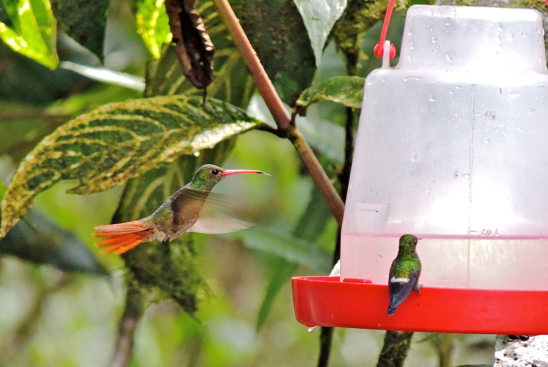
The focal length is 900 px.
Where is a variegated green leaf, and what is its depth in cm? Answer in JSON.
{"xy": [335, 92], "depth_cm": 59.4}
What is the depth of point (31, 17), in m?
0.638
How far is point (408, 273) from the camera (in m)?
0.416
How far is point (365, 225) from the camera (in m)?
0.486
